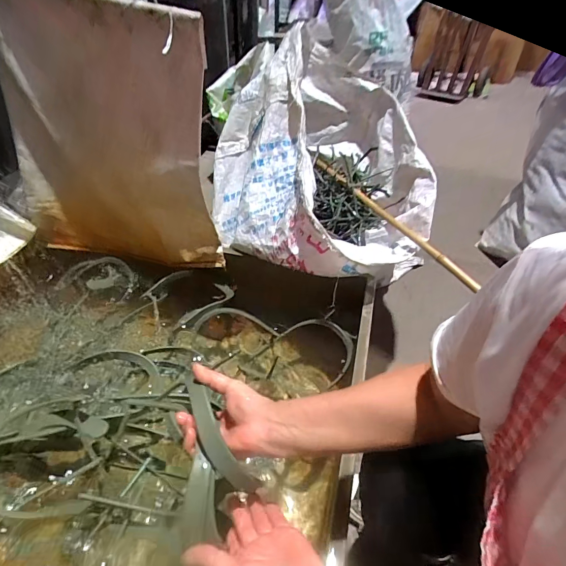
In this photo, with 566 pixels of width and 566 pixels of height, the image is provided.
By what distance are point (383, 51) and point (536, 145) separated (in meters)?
0.600

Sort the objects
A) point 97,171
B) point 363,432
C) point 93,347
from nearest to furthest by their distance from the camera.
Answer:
point 363,432, point 93,347, point 97,171

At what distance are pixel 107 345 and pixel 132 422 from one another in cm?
20.1

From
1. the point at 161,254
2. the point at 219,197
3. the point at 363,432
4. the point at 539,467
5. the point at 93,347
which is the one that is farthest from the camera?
the point at 219,197

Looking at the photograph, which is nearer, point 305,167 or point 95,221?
point 305,167

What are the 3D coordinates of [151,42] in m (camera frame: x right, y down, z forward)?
(-0.241, -0.440, 0.674)

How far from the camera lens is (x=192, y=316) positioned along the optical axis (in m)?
0.835

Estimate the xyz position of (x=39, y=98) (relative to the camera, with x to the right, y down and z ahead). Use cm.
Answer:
(-52.7, -39.9, 79.7)

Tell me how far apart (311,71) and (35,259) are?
0.855m

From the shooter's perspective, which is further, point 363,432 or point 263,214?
point 263,214

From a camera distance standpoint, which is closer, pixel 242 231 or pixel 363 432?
pixel 363 432

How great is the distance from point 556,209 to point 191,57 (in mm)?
1044

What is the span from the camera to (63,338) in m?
0.777

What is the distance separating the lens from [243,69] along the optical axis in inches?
53.59

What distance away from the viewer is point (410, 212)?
79.6 centimetres

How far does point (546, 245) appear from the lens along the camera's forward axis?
226mm

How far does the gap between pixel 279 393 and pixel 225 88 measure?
1249 millimetres

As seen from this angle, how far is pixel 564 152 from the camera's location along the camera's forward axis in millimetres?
1036

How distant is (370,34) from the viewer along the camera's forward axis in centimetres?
124.7

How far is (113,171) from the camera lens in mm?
825

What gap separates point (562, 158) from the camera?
1.040 metres

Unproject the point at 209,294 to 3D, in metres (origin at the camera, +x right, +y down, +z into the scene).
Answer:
(-0.193, 0.030, 0.961)

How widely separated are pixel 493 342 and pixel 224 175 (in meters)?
0.897
